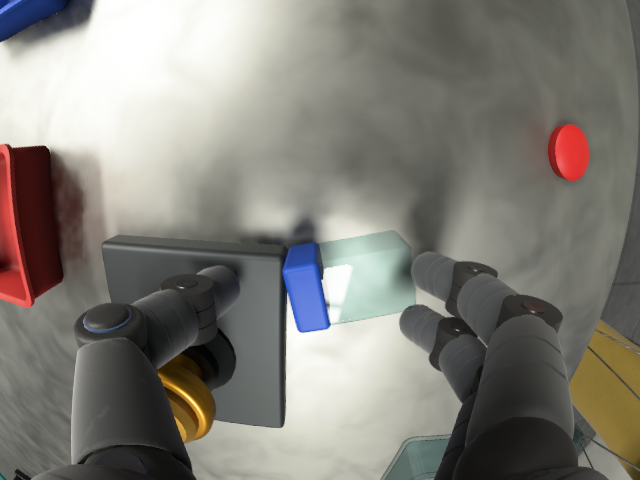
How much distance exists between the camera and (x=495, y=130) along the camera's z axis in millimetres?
158

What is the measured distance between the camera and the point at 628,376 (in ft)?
1.624

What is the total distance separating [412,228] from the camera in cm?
17.5

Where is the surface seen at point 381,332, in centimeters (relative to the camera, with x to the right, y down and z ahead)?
(4.2, 6.2, 19.4)

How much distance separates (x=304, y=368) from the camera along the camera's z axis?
0.202m

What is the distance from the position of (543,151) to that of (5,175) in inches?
16.70

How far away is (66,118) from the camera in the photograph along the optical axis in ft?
0.489

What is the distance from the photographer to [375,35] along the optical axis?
0.143 meters

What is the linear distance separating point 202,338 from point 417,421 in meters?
0.208

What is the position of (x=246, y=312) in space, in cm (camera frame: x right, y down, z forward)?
(-4.2, 4.1, 16.4)

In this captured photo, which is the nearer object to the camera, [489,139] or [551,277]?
[489,139]

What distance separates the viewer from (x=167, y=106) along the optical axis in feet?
0.499

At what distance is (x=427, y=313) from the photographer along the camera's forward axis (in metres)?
0.145

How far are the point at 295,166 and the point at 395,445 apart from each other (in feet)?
0.847

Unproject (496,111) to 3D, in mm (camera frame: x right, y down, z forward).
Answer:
(110, -80, 154)

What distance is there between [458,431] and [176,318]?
0.105 m

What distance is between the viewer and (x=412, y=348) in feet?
0.653

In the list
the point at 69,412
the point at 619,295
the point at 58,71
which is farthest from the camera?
the point at 619,295

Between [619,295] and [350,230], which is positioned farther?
[619,295]

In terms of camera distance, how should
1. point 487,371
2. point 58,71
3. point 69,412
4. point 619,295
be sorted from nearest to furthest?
point 487,371 < point 58,71 < point 69,412 < point 619,295

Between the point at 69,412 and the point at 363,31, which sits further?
the point at 69,412

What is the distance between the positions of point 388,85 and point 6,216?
32.5cm

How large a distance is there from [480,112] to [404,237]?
0.303 ft
